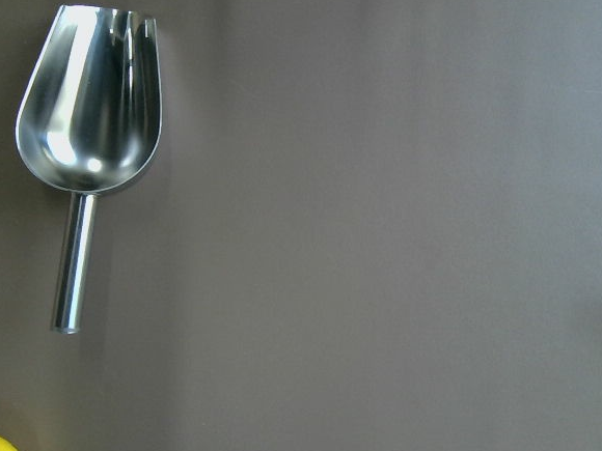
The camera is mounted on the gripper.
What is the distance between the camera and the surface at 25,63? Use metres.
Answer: 0.360m
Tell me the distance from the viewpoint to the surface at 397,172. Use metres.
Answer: 0.380m
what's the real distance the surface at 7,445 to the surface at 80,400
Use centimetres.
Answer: 5.7cm
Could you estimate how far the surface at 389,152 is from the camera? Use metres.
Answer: 0.379m
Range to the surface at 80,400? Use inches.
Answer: 14.7in
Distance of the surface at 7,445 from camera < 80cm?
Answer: Yes
